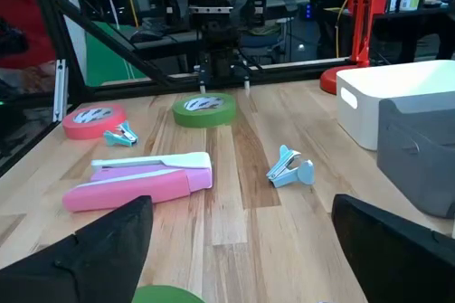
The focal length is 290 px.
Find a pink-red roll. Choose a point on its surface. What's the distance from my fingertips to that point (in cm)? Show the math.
Where the fingertips would meet: at (247, 205), depth: about 10.9 cm
Pink-red roll: at (97, 118), depth: about 55.8 cm
Forward = object depth - fingertip depth = 55.8 - 10.9 = 44.9 cm
Right of the fingertips: about -24.5 cm
Down from the fingertips: about -9.0 cm
Total distance = sqrt(forward^2 + right^2 + down^2) = sqrt(44.9^2 + (-24.5)^2 + (-9.0)^2) = 51.9 cm
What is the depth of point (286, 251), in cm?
27.6
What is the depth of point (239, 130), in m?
0.512
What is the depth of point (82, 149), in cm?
50.8
